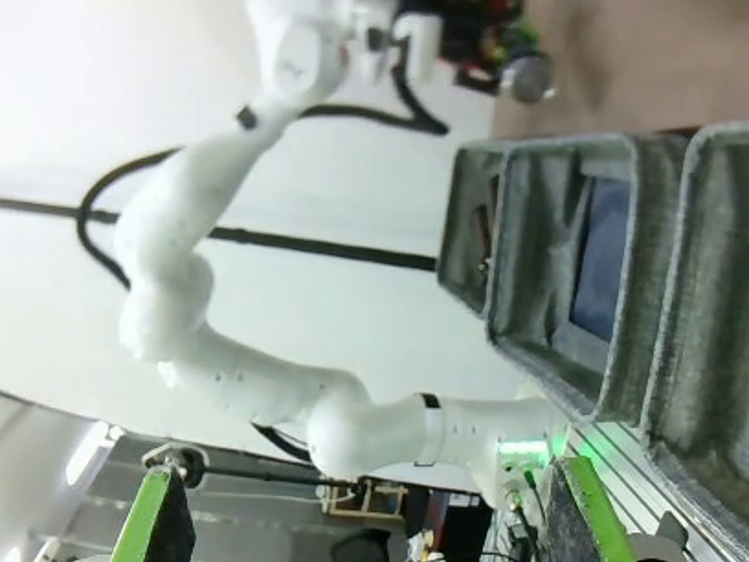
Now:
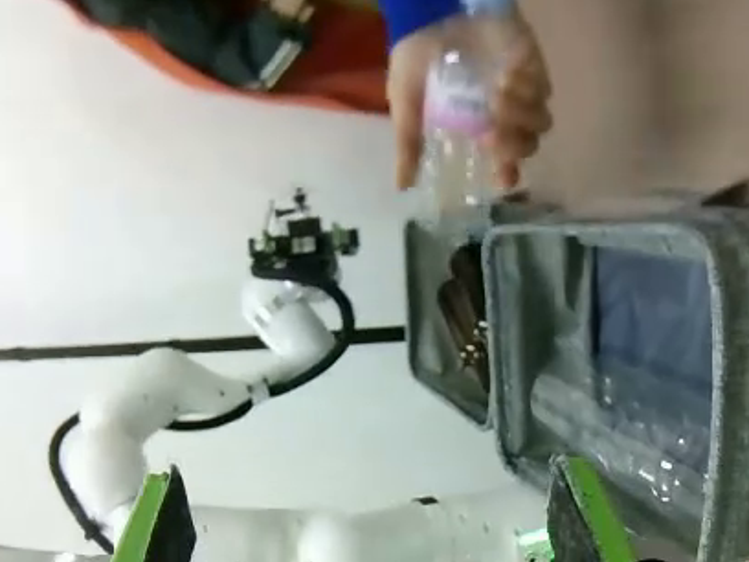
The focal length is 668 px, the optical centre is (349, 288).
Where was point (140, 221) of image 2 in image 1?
[231, 119]
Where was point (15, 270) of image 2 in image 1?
[112, 142]
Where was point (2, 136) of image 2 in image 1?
[123, 24]
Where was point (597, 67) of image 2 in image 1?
[620, 37]
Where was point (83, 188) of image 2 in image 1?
[187, 81]
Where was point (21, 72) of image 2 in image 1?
out of view
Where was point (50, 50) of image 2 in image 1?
out of view
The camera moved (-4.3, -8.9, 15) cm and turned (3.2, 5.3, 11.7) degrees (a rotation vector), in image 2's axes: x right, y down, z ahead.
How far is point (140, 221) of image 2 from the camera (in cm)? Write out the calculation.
Match in image 1: (231, 119)
Lens distortion: too large to triangulate
Depth ~ 125.2 cm
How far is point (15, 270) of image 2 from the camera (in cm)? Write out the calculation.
Match in image 1: (112, 142)
Lens distortion: too large to triangulate
Depth ~ 123.9 cm
